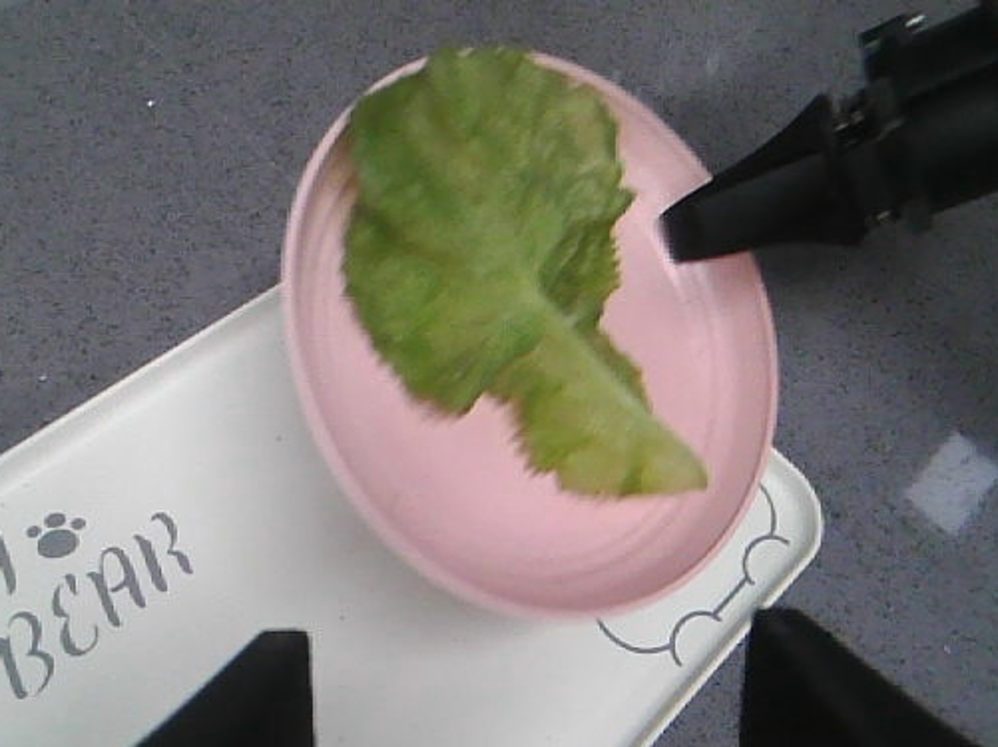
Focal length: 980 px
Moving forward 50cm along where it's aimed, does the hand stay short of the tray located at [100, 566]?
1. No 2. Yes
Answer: 1.
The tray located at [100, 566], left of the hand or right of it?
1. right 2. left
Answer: 2.
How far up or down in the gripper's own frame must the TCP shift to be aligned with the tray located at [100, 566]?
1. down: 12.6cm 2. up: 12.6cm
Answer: 1.
